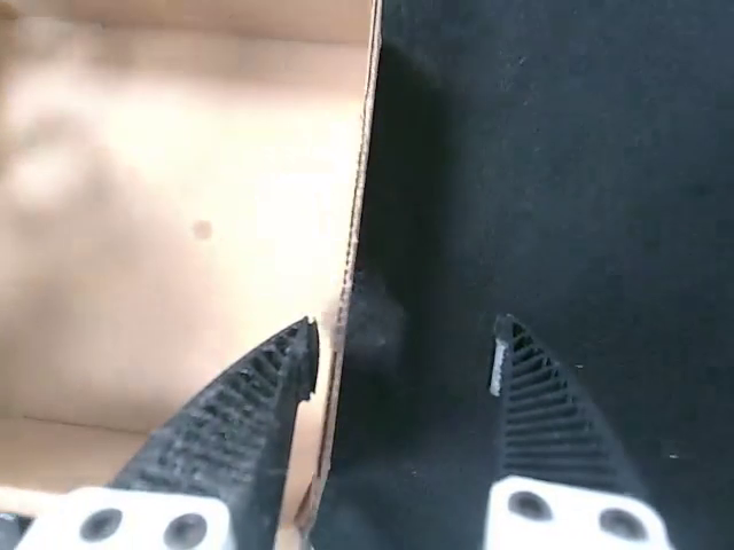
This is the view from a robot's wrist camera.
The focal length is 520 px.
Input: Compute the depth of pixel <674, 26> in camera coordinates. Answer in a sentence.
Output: The camera sees pixel <674, 26> at a depth of 17.9 centimeters.
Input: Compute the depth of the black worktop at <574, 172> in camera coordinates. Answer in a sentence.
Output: The camera sees the black worktop at <574, 172> at a depth of 17.3 centimeters.
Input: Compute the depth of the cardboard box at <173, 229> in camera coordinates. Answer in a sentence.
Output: The camera sees the cardboard box at <173, 229> at a depth of 17.6 centimeters.
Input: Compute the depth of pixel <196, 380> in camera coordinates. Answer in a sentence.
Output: The camera sees pixel <196, 380> at a depth of 16.9 centimeters.
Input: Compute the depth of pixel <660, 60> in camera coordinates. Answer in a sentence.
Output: The camera sees pixel <660, 60> at a depth of 17.7 centimeters.
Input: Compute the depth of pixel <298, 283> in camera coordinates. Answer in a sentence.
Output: The camera sees pixel <298, 283> at a depth of 17.1 centimeters.
